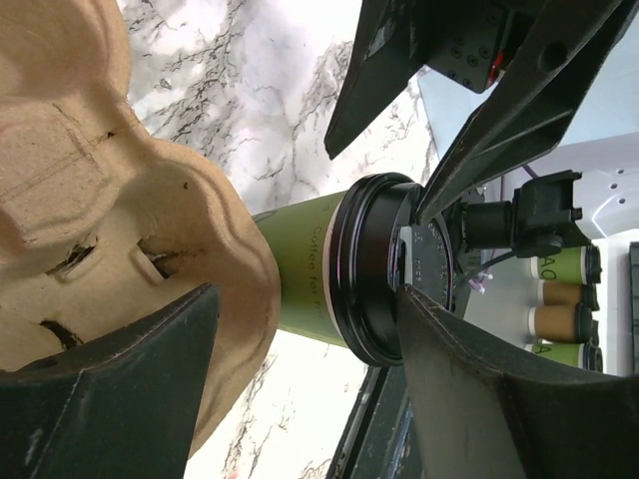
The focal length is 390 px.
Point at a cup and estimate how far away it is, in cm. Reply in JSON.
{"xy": [346, 246], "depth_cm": 16.2}
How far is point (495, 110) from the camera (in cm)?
14.8
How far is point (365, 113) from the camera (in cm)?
20.2
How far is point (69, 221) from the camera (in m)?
0.112
